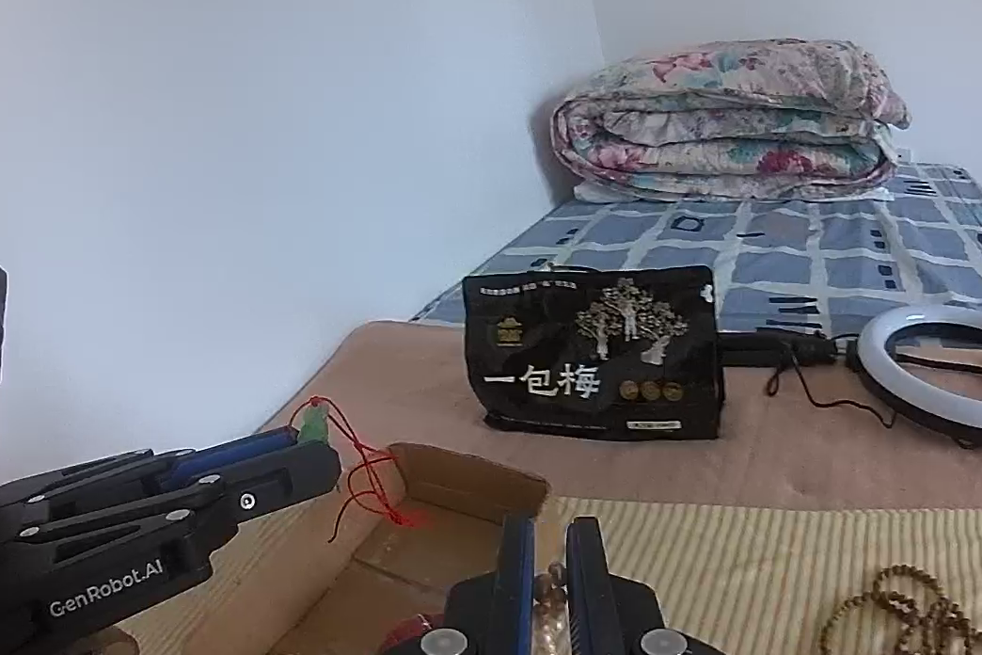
**Which would leave more of the scene visible when the robot holds it up to its camera, the cloth located at (735, 118) or the black snack bag located at (568, 351)?**
The black snack bag.

**Pulling the cloth located at (735, 118) to centre it in the picture: is the leading edge its right or left side?**
Left.

**If the robot must push one through a tight opening, which is the safer choice, the black snack bag located at (568, 351) or the cloth located at (735, 118)?**
The black snack bag.

